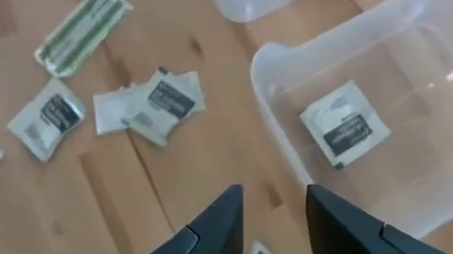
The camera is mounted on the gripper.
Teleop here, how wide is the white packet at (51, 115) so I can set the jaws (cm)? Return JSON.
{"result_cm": 5.7}
